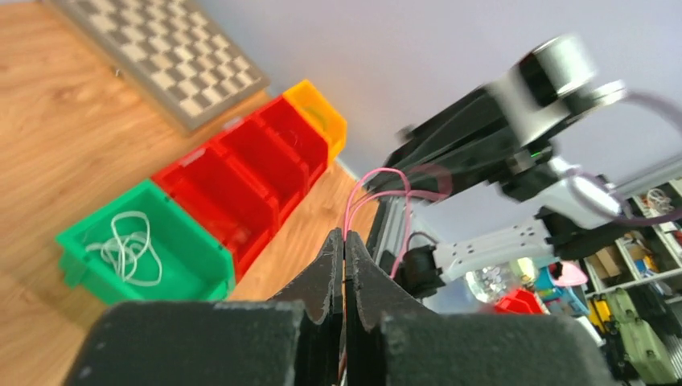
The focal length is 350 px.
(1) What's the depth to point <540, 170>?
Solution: It's about 15.1 inches away.
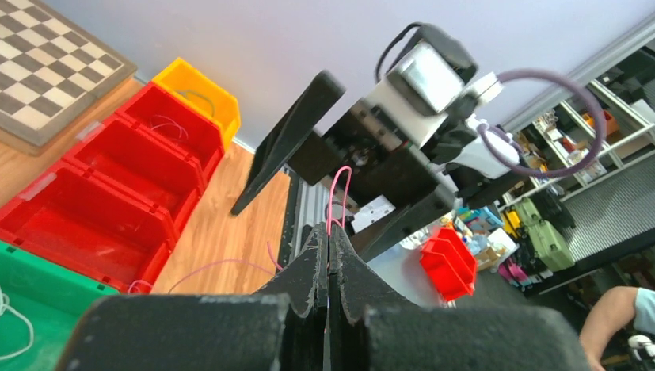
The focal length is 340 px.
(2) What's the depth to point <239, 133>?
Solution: It's about 33.6 inches away.
